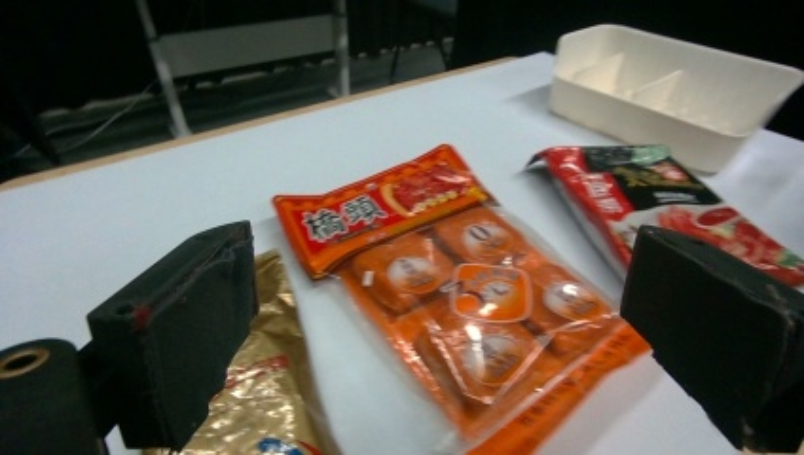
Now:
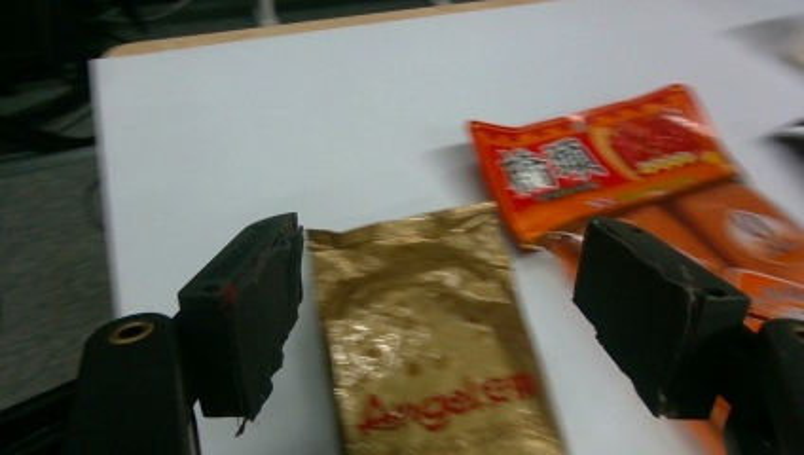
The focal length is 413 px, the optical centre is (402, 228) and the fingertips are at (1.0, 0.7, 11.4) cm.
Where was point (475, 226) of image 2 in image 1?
[269, 267]
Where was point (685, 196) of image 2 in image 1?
[441, 221]
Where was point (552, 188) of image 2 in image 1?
[343, 233]
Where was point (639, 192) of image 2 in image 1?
[408, 225]
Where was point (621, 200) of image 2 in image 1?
[391, 232]
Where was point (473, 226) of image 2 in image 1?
[268, 267]
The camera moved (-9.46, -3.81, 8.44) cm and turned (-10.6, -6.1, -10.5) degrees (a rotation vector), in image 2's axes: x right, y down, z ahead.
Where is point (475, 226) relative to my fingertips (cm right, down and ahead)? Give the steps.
Same point in image 1: (269, 267)
Lens distortion: small
Without the rotation = (269, 267) rotated by (10.6, 6.1, 10.5) degrees = (318, 170)
Disparity in x = 318 - 475 = -157 px
Pixels from centre = 318 - 402 = -84 px
Depth = (focal length * move right - pixels from centre * move ahead) / disparity = (413 * (-9.46) - (-84) * 8.44) / (-157) = (-3906.98 - (-708.96)) / (-157) = -3198.02 / (-157) = 20.4 cm
Right of the camera = (x - centre x) * depth / focal length = (475 - 402) * 20.4 / 413 = 3.6 cm
Down from the camera = (y - centre y) * depth / focal length = (226 - 228) * 20.4 / 413 = -0.1 cm
Offset = (right, down, depth) - fingertips = (3.6, -0.1, 20.4) - (1.0, 0.7, 11.4) = (2.6, -0.8, 9.0) cm
If I closed now, would that point be between the fingertips? no
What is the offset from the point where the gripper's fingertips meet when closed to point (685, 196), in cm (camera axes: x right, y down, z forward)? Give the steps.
Same point in image 1: (441, 221)
Lens distortion: small
Without the rotation = (441, 221) rotated by (10.6, 6.1, 10.5) degrees = (495, 155)
Disparity in x = 495 - 685 = -190 px
Pixels from centre = 495 - 402 = 93 px
Depth = (focal length * move right - pixels from centre * move ahead) / disparity = (413 * (-9.46) - 93 * 8.44) / (-190) = (-3906.98 - 784.92) / (-190) = -4691.9 / (-190) = 24.7 cm
Right of the camera: about 17.1 cm
Down from the camera: about -1.9 cm
Offset = (right, down, depth) - fingertips = (17.1, -1.9, 24.7) - (1.0, 0.7, 11.4) = (16.1, -2.6, 13.3) cm
If I closed now, would that point be between the fingertips? no
